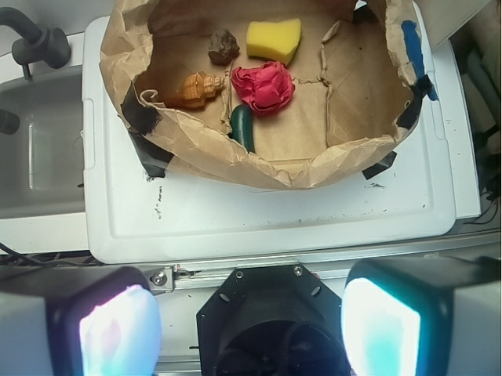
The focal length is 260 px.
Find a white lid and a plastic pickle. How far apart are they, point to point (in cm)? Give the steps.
White lid: at (267, 215), depth ≈ 26.5 cm
Plastic pickle: at (243, 128), depth ≈ 25.1 cm
Gap in the image plane ≈ 9.0 cm
Depth gap = 26.5 − 25.1 = 1.4 cm
Straight-line distance = √(gap in the image plane² + depth gap²) = √(9.0² + 1.4²) = 9.1 cm
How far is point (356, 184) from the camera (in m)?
0.265
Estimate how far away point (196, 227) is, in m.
0.267
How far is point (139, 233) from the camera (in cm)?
26.9
